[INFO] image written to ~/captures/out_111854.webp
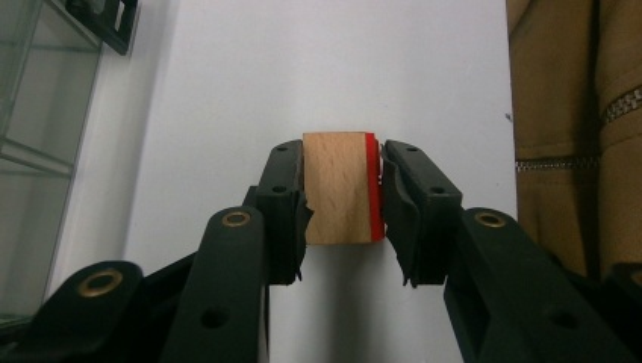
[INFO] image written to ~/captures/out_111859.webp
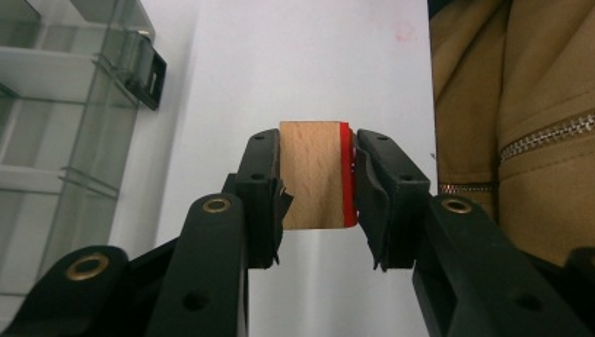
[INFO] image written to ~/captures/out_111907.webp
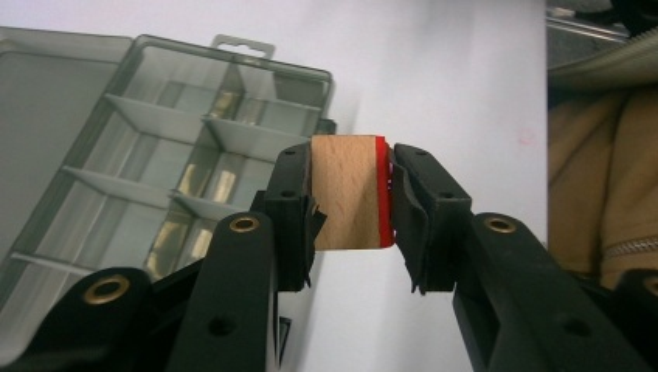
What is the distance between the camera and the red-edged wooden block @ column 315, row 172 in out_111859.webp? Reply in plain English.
Along the camera's viewing axis, the red-edged wooden block @ column 315, row 172 in out_111859.webp is 93 millimeters out.
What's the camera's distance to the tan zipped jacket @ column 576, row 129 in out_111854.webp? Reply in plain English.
From the lens, the tan zipped jacket @ column 576, row 129 in out_111854.webp is about 160 millimeters away.
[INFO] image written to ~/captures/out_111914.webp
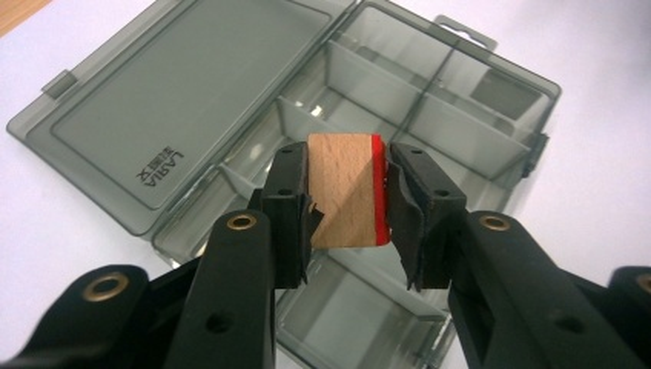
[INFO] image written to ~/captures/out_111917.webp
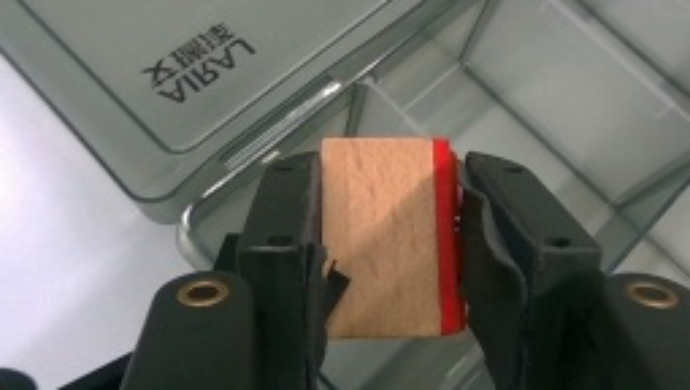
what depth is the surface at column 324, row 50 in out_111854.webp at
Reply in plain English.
Seen from the camera, the surface at column 324, row 50 in out_111854.webp lies at a depth of 126 millimeters.
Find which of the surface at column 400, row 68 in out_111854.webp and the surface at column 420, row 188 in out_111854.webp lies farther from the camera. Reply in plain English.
Of the pair the surface at column 400, row 68 in out_111854.webp and the surface at column 420, row 188 in out_111854.webp, the one farther out is the surface at column 400, row 68 in out_111854.webp.
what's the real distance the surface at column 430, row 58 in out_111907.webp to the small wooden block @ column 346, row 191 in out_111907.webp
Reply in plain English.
Between the surface at column 430, row 58 in out_111907.webp and the small wooden block @ column 346, row 191 in out_111907.webp, the distance is 214 millimeters.
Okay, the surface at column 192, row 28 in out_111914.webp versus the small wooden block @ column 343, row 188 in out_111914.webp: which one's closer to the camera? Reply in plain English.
Of the two, the surface at column 192, row 28 in out_111914.webp and the small wooden block @ column 343, row 188 in out_111914.webp, the one nearest the camera is the small wooden block @ column 343, row 188 in out_111914.webp.
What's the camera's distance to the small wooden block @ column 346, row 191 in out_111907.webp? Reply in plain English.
The estimated depth of the small wooden block @ column 346, row 191 in out_111907.webp from the camera is 93 millimeters.
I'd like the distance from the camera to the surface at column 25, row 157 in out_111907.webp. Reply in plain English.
The z-distance from the camera to the surface at column 25, row 157 in out_111907.webp is 220 millimeters.
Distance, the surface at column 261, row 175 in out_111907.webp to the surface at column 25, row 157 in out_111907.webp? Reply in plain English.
The actual distance between the surface at column 261, row 175 in out_111907.webp and the surface at column 25, row 157 in out_111907.webp is close to 157 millimeters.
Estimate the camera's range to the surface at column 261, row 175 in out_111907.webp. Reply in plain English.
The distance between the lens and the surface at column 261, row 175 in out_111907.webp is 222 millimeters.
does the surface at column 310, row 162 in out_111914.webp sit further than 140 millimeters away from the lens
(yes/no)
no
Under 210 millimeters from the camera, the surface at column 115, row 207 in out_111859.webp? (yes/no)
yes
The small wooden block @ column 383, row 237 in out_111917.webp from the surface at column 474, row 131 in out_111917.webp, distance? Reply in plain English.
Straight-line distance, the small wooden block @ column 383, row 237 in out_111917.webp to the surface at column 474, row 131 in out_111917.webp: 85 millimeters.
